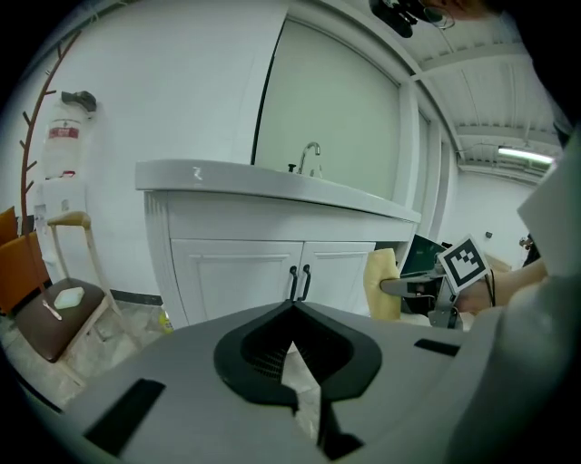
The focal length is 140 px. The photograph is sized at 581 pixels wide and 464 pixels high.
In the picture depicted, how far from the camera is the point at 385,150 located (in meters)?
1.188

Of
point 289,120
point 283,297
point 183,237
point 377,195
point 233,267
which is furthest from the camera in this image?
point 377,195

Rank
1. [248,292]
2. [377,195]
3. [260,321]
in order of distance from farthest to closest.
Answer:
[377,195]
[248,292]
[260,321]

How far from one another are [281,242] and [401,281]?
25.6cm

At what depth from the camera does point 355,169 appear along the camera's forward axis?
3.595 ft

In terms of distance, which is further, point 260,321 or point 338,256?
point 338,256

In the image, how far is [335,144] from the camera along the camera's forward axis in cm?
96.6

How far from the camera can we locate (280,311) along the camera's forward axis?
3.54 inches

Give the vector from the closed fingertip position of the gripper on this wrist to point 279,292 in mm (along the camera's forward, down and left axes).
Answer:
(239, 107, 40)

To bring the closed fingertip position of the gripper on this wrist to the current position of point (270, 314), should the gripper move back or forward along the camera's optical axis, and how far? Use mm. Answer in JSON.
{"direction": "back", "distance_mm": 26}

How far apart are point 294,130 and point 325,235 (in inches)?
34.48

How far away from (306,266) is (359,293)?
0.324m

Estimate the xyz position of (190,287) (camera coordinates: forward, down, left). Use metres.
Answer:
(0.256, 0.124, 0.228)

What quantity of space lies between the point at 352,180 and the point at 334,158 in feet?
0.888

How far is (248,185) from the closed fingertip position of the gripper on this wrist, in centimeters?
18.8

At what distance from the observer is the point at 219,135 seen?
1.879 feet

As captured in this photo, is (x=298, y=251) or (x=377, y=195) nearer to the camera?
(x=298, y=251)

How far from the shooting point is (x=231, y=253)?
10.73 inches

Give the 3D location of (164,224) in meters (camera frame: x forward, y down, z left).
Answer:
(0.205, -0.016, 0.239)

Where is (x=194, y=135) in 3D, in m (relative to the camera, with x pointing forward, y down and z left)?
(0.528, -0.500, 0.494)

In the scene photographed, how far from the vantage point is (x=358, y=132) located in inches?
39.85

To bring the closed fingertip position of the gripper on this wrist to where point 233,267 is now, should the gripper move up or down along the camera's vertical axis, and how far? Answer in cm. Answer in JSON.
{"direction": "down", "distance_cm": 2.4}

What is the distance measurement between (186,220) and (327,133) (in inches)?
44.53

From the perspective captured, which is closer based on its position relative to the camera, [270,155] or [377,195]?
[270,155]

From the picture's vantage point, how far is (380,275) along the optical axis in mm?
246

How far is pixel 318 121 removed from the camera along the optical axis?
34.15 inches

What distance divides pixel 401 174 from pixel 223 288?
6.495 ft
